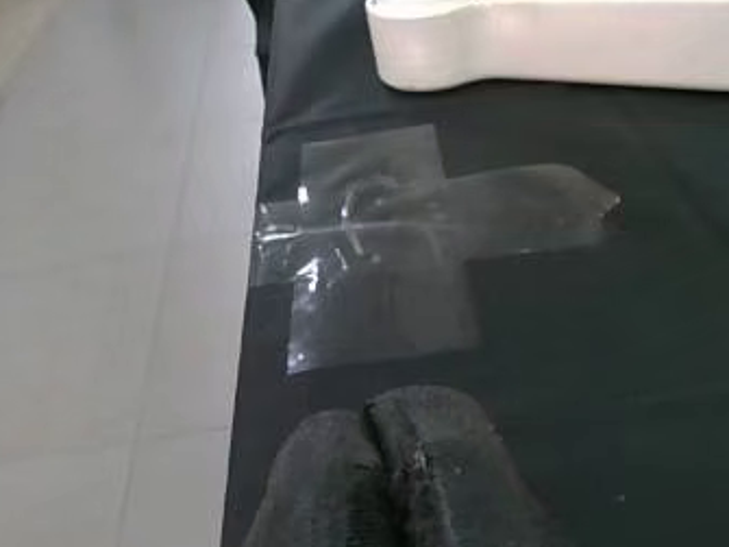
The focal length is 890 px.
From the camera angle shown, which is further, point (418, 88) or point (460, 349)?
point (418, 88)

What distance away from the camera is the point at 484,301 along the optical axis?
26.7 centimetres

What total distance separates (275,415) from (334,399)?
17 millimetres

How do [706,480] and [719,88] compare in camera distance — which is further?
[719,88]

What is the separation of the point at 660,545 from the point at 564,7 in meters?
0.22

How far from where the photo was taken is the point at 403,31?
0.37 m

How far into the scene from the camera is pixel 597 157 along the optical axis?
0.33m

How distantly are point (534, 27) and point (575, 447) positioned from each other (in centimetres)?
19.9

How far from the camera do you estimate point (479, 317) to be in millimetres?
262

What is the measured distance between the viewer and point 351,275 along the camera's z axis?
0.952 feet

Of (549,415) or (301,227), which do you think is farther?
(301,227)

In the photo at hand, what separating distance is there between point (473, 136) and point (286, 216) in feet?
0.27

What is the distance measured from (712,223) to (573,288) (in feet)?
0.17

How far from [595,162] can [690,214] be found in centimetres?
4.6

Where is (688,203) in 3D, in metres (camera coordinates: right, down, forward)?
(0.103, -0.022, 0.291)

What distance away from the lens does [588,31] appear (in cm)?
34.9

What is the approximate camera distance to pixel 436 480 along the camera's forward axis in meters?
0.07

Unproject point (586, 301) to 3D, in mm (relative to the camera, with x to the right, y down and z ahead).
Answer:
(63, 8, 260)

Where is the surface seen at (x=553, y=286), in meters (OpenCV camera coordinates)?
(0.056, 0.004, 0.268)

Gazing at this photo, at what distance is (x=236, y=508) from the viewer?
205mm

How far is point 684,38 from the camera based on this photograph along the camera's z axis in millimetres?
334
